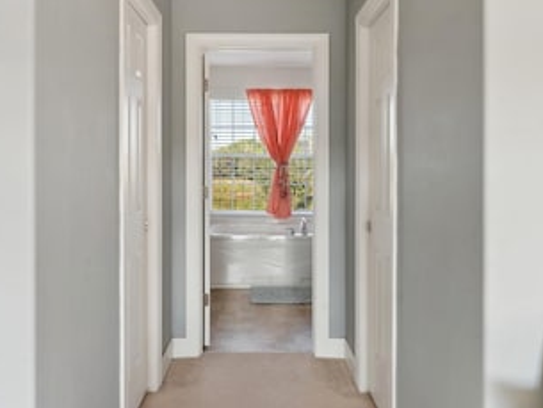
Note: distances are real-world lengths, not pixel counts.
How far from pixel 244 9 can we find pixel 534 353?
8.92ft

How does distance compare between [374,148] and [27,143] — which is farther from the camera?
[374,148]

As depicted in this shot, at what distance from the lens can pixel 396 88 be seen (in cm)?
219

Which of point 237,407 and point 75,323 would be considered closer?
point 75,323

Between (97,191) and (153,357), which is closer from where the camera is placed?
(97,191)

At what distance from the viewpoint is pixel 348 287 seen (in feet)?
11.4

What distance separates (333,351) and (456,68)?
8.03 feet

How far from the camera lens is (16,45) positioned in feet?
4.20

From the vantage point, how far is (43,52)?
1.34 meters

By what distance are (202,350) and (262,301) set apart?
1.32m

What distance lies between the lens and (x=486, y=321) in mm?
1393

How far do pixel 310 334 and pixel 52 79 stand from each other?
3.13 meters

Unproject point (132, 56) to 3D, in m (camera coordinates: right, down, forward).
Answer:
(-0.69, -0.74, 2.52)

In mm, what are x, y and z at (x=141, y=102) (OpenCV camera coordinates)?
(-706, -555, 2777)

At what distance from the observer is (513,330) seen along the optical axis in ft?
4.57

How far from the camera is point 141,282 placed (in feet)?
9.34

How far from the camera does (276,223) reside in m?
5.89

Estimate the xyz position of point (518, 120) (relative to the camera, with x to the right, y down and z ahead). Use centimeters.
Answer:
(64, -22, 135)

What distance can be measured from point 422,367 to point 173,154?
2123 millimetres

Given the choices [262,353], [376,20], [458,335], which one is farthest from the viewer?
[262,353]

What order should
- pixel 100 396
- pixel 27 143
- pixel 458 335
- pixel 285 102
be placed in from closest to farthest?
1. pixel 27 143
2. pixel 458 335
3. pixel 100 396
4. pixel 285 102

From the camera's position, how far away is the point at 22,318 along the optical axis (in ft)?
4.39

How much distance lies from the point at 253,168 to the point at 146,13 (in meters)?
3.56
